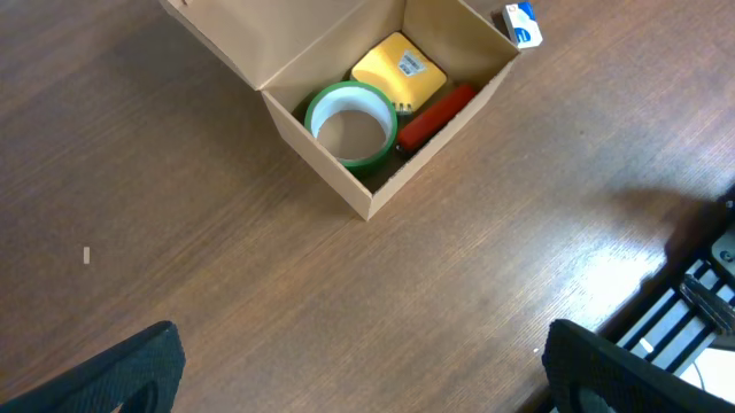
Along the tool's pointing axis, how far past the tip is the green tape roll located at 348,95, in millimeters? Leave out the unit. 327
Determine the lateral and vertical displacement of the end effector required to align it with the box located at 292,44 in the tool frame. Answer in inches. left by 2.6 and up by 2.3
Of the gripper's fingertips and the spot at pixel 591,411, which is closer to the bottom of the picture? the spot at pixel 591,411
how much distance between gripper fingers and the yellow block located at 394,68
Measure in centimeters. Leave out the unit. 36.3
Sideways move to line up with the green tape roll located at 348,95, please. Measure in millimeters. left by 21
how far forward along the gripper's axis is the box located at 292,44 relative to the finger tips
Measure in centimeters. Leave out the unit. 28.6
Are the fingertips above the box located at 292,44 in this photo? no
